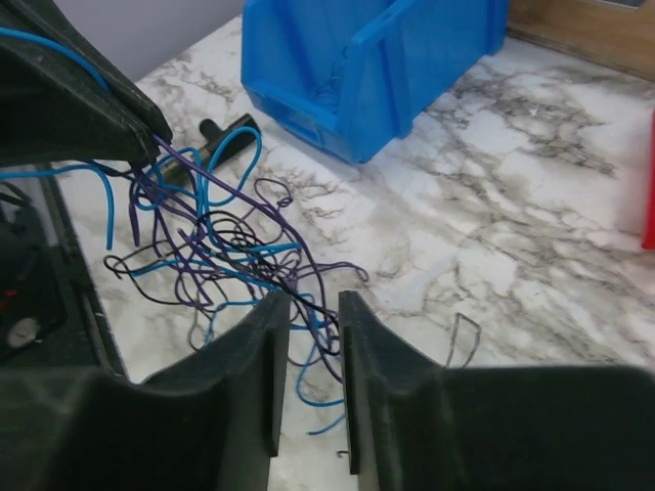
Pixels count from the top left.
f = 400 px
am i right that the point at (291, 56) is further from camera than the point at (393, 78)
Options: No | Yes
Yes
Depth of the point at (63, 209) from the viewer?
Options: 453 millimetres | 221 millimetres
453 millimetres
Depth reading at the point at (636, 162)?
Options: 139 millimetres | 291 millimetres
291 millimetres
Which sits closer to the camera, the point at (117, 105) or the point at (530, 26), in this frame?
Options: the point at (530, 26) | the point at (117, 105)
the point at (117, 105)
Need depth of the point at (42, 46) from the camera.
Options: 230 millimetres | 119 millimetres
119 millimetres
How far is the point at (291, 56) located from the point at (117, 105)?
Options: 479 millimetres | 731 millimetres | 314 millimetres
314 millimetres
